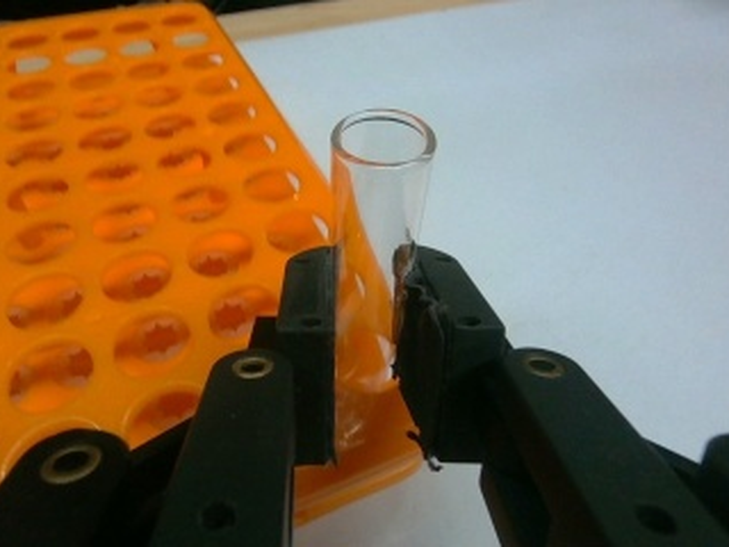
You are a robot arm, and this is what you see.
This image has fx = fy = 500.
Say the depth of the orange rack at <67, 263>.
12.5 cm.
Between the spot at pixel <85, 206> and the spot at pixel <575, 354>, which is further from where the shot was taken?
The spot at pixel <575, 354>.
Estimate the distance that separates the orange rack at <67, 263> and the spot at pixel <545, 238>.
18.2 cm.
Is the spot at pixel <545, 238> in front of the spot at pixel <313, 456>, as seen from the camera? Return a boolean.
False
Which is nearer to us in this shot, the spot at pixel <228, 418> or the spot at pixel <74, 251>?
The spot at pixel <228, 418>.
